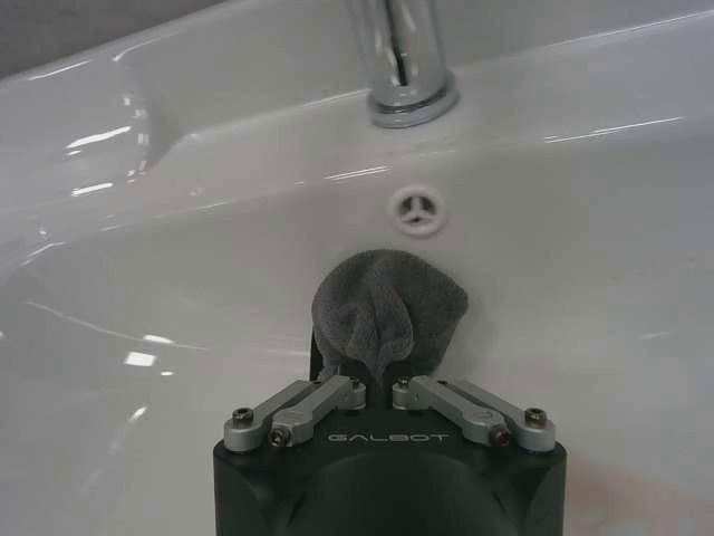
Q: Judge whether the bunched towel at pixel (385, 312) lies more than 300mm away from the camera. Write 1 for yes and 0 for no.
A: 0
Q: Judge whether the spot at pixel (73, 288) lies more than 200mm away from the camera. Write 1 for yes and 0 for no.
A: 1
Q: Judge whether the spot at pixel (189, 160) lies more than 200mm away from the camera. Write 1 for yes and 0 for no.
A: 1
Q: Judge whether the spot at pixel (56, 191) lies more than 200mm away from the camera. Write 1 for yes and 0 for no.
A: 1
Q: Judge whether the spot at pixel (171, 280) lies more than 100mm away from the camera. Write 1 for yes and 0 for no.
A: 1
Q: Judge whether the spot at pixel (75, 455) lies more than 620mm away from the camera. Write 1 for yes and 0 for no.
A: 0
